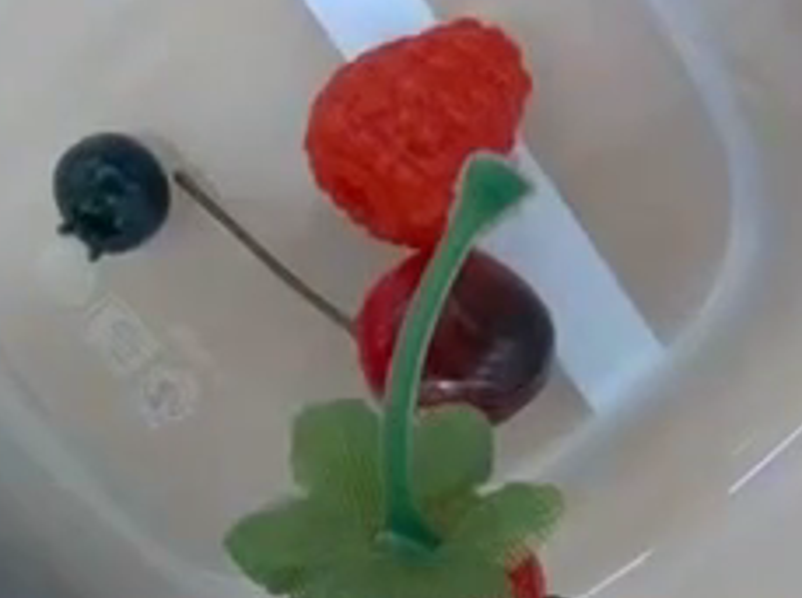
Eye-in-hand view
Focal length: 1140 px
camera to the dark cherry near (113, 180) distance pls 148 mm
Ignore everything else; how wide is the dark cherry near (113, 180)? 15 mm
please estimate depth for the red berry near (425, 103) 129 mm
